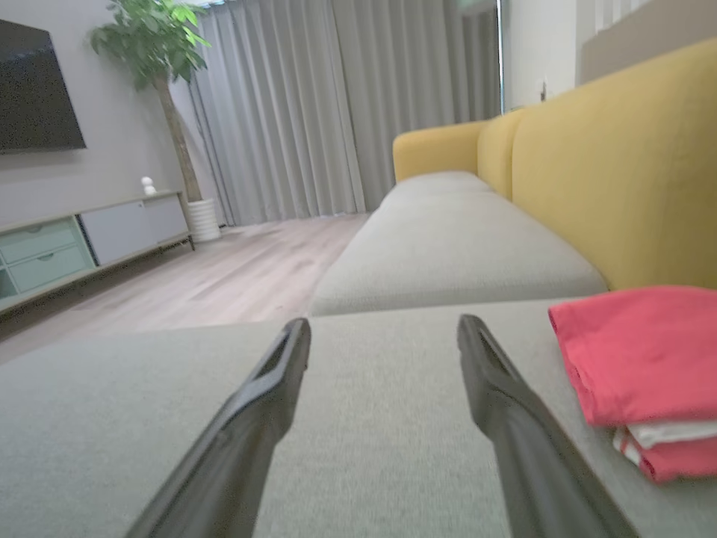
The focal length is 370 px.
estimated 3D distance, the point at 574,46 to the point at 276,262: 1.87 m
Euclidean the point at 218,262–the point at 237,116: 1.92 m
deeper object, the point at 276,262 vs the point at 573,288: the point at 276,262
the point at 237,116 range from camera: 3.83 m
